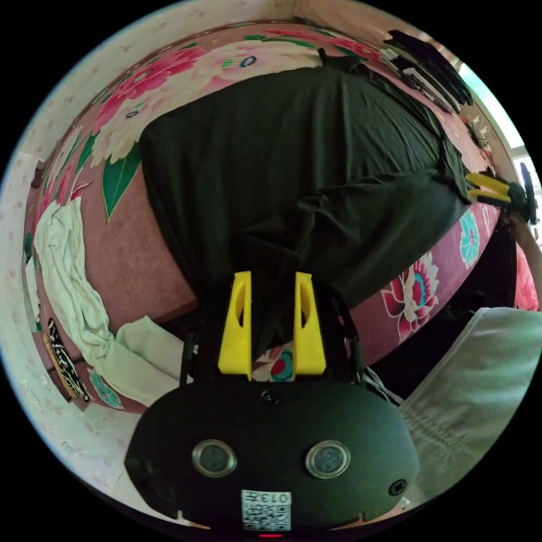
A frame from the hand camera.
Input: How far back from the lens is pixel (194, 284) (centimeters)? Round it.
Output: about 17 centimeters
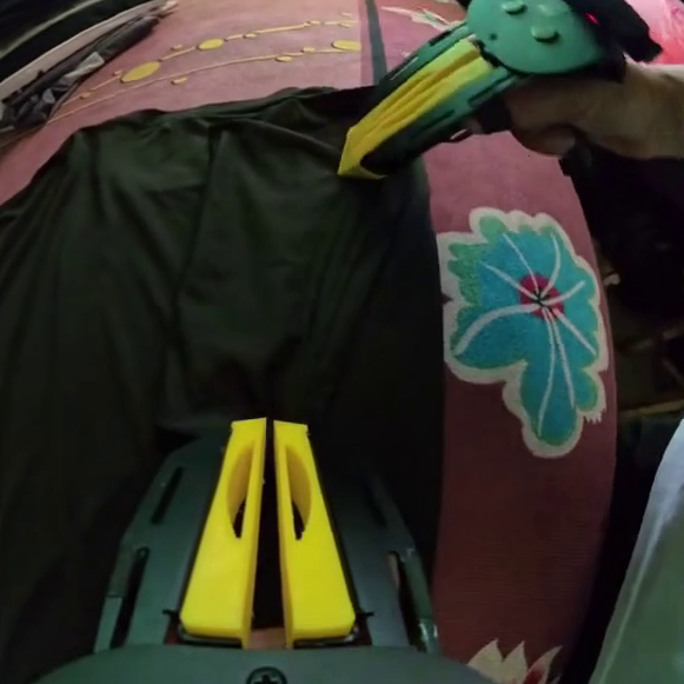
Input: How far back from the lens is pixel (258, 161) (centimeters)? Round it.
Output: about 21 centimeters
